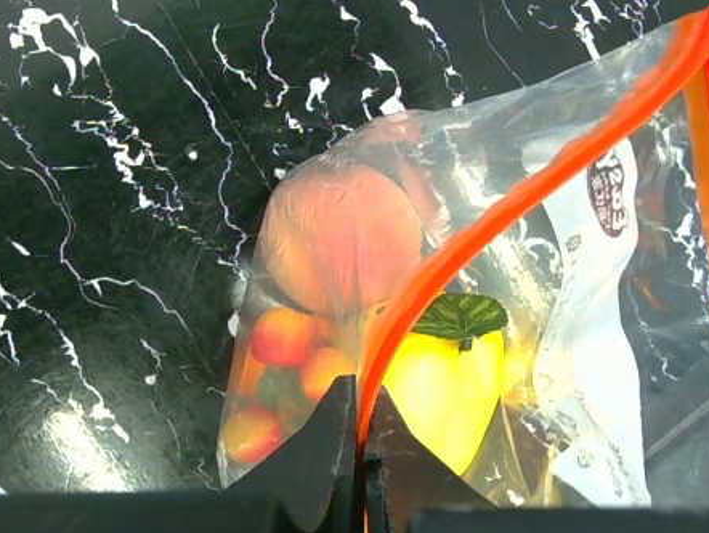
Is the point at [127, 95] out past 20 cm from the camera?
Yes.
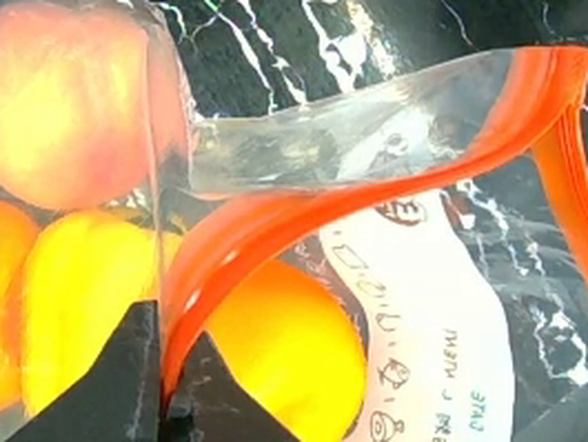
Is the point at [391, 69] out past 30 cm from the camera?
Yes.
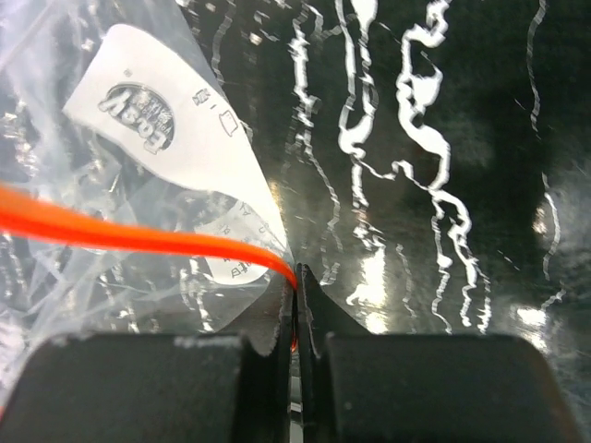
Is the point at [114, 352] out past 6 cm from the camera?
No.
